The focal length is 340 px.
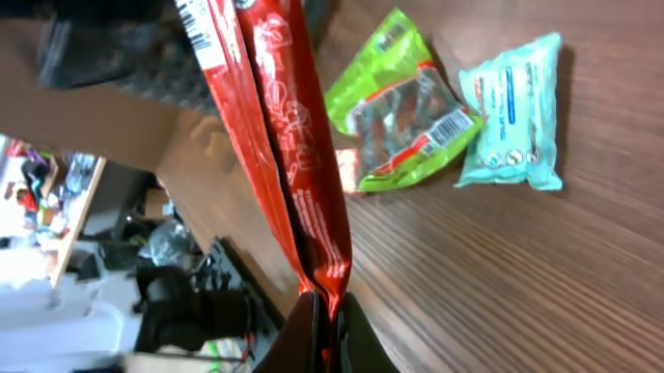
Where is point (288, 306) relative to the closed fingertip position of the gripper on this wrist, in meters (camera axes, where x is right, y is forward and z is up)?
(-0.051, 0.334, -0.119)

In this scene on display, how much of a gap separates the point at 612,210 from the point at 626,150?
4.3cm

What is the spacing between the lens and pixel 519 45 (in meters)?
0.297

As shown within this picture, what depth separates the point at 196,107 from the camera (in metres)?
0.453

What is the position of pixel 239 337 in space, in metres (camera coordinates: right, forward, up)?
(-0.107, 0.398, -0.181)

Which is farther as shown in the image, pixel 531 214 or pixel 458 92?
pixel 458 92

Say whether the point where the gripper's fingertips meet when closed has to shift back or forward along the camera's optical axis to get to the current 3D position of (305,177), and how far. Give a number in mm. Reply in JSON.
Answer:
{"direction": "back", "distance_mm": 23}

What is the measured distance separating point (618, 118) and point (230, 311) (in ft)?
1.353

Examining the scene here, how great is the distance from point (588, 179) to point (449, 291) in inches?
5.46

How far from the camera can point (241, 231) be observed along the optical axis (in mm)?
533

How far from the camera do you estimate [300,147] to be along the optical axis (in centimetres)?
6.9

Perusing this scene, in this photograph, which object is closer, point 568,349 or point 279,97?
point 279,97

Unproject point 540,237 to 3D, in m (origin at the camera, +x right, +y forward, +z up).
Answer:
(0.163, 0.257, -0.040)

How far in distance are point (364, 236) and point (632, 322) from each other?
0.222m

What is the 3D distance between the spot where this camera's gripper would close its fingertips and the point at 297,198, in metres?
0.039

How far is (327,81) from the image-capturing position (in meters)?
0.466

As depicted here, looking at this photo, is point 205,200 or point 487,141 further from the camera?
point 205,200

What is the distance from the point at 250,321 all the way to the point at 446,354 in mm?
237

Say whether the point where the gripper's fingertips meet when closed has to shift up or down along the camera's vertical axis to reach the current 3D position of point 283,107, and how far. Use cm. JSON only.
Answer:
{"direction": "up", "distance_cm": 5.0}

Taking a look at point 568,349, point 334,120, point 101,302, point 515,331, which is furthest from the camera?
point 334,120

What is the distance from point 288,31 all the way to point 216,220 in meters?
0.574

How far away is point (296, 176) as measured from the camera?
0.071 m

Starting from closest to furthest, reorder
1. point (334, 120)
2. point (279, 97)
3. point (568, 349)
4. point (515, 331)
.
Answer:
point (279, 97) < point (568, 349) < point (515, 331) < point (334, 120)

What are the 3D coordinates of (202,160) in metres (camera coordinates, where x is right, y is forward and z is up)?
(-0.255, 0.679, 0.051)

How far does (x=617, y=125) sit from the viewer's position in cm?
23.9

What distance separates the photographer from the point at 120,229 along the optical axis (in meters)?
2.461

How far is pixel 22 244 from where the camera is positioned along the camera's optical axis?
6.827 ft
